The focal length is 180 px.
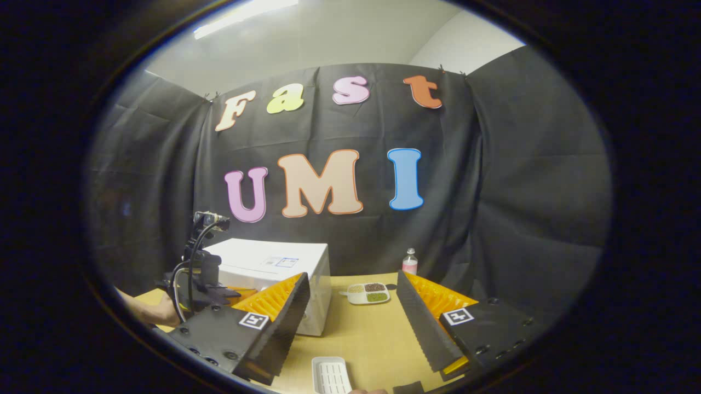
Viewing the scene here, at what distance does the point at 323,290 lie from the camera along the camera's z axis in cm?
44.8

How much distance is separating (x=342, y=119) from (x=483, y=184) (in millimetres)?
769

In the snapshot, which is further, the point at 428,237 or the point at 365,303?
the point at 428,237

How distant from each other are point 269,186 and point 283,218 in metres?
0.182

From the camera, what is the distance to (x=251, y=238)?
0.771 meters

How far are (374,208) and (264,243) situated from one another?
479mm

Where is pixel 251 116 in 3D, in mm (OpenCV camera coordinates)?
(-563, -534, 746)

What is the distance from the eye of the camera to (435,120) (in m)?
0.720

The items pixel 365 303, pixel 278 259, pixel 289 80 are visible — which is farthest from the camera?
pixel 289 80

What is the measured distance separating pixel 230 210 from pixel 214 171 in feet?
0.958

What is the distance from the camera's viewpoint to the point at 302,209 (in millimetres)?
757

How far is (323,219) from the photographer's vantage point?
0.755 m

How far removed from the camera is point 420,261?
2.472ft

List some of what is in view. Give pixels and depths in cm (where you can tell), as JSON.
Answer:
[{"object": "dish", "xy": [368, 293], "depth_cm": 57.7}, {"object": "white ribbed tray", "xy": [331, 375]}]

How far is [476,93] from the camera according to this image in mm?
598

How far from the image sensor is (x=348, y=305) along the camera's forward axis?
1.700 feet

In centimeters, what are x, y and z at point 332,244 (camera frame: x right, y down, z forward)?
(-8.8, 22.0, 75.7)

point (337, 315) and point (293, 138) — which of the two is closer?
point (337, 315)
